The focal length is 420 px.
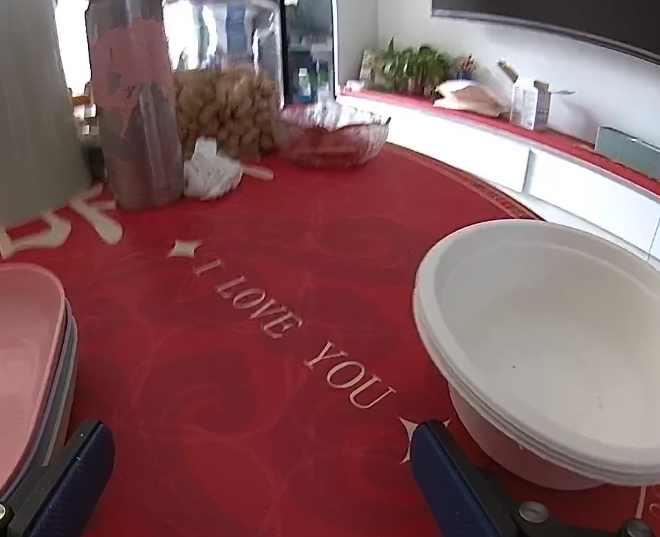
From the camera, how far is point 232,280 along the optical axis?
233 millimetres

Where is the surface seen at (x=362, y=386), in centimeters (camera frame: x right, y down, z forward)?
(1.4, 4.8, 16.8)

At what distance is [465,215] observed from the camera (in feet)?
1.082

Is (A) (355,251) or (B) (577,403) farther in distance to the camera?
(A) (355,251)

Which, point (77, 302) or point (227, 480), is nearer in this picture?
point (227, 480)

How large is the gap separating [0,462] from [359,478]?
0.132m

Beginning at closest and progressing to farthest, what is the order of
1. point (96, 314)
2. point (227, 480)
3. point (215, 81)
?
point (227, 480)
point (96, 314)
point (215, 81)

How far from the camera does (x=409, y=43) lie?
77.45 inches

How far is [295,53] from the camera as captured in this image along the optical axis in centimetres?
235.1

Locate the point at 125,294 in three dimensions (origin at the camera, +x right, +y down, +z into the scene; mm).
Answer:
(-115, 13, 218)

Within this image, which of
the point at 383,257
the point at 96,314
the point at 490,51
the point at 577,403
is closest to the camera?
the point at 577,403

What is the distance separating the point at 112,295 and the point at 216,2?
329 millimetres

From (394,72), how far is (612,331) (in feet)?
6.529

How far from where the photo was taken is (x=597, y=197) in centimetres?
127.0

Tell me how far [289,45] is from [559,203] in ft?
5.955

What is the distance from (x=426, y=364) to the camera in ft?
0.592

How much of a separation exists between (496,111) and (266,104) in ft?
4.741

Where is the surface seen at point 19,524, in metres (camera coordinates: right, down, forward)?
(-0.057, 0.048, 0.052)

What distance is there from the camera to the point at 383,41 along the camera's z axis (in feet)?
6.850

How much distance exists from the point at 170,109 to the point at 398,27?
6.903ft

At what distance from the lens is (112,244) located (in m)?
0.270

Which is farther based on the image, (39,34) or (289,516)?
(39,34)

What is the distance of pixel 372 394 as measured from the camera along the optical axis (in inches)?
6.48
